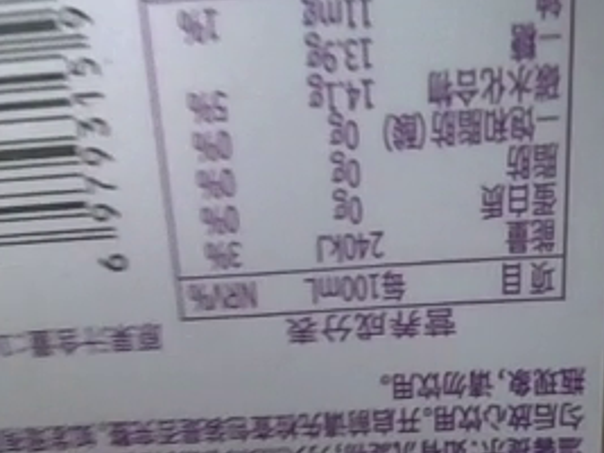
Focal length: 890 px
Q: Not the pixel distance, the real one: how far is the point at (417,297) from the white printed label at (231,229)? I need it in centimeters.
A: approx. 1.4 cm
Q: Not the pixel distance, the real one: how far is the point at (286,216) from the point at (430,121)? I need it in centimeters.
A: approx. 1.1 cm
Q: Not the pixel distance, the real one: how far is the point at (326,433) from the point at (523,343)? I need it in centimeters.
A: approx. 1.5 cm
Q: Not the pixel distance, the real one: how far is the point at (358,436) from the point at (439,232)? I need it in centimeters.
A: approx. 1.6 cm
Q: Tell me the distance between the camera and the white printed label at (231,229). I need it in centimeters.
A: approx. 6.1 cm
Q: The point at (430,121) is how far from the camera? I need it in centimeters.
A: approx. 5.9 cm
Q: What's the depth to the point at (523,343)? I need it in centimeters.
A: approx. 6.3 cm
